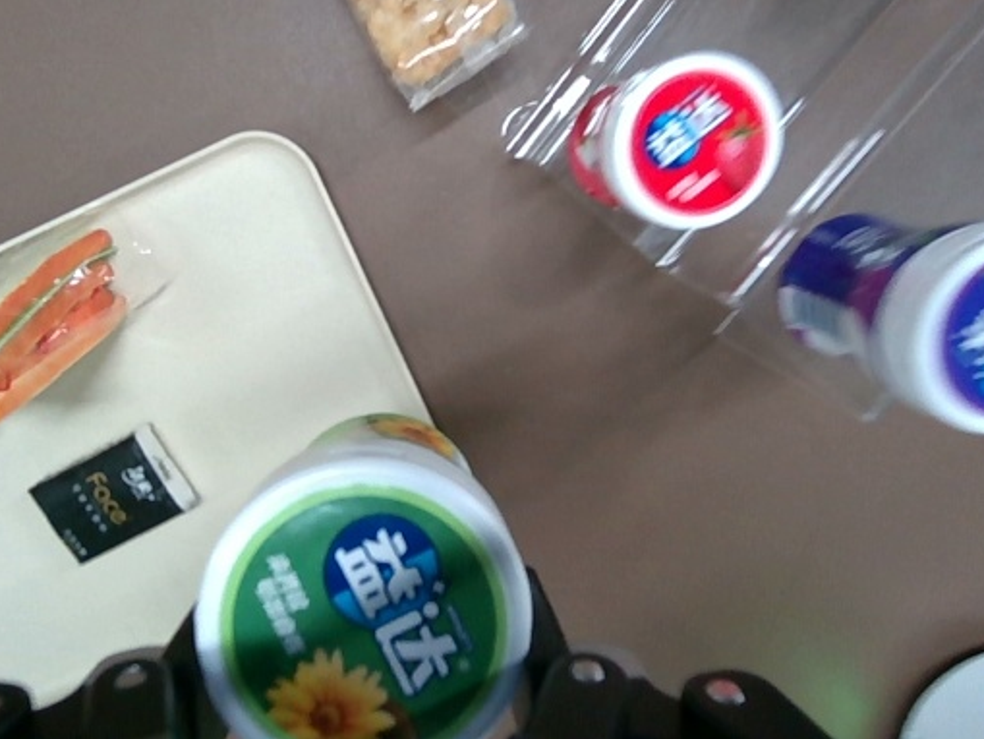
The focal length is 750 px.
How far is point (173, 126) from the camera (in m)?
0.398
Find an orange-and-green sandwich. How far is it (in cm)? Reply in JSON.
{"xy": [26, 322], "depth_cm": 34.9}
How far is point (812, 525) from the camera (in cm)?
45.5
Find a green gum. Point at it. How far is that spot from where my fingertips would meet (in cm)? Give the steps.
Where the fingertips would meet: at (383, 595), depth ≈ 15.5 cm
Green gum: at (364, 629), depth ≈ 12.0 cm
Forward = object depth - fingertip depth = 12.0 - 15.5 = -3.5 cm
Right of the fingertips ≈ -0.1 cm
Down from the fingertips ≈ -0.7 cm
Distance = √(forward² + right² + down²) = √((-3.5)² + (-0.1)² + (-0.7)²) = 3.6 cm
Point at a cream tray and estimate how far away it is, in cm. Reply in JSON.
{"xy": [294, 289], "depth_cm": 41.7}
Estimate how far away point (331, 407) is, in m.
0.432
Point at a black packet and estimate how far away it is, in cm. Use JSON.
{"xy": [111, 494], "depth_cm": 41.4}
